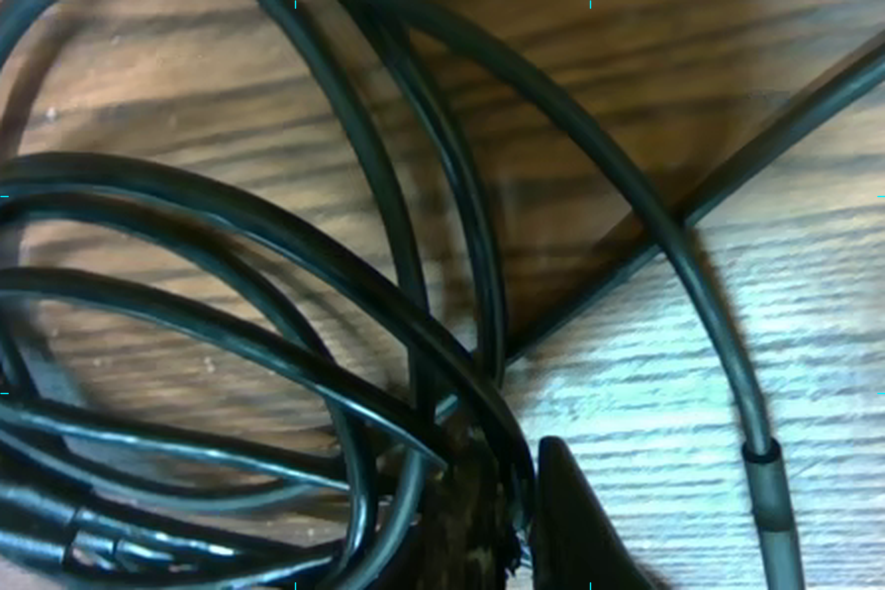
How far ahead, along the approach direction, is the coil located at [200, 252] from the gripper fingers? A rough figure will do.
roughly 1 inch

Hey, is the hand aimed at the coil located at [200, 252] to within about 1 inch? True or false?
false

